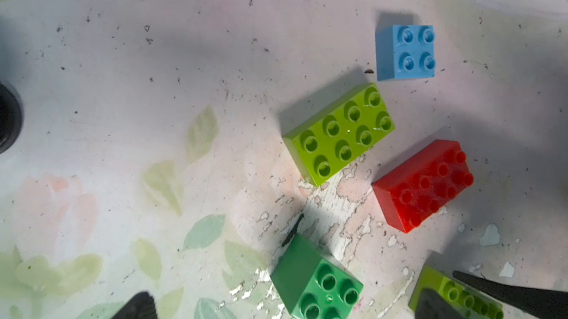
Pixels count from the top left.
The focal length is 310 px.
Q: If the green square brick located at (x=318, y=286) is struck on the side facing away from the red oblong brick located at (x=422, y=184), which way does it get knocked from the camera's view, right or left?
A: Right
Q: Would it be wrong to deny that the red oblong brick located at (x=422, y=184) is to the right of the green square brick located at (x=318, y=286), from the camera's perspective?
A: Yes
Q: Taking the top-left corner as the origin, which would have the maximum y pixel coordinate, the green square brick located at (x=318, y=286) or the red oblong brick located at (x=422, y=184)?
A: The green square brick
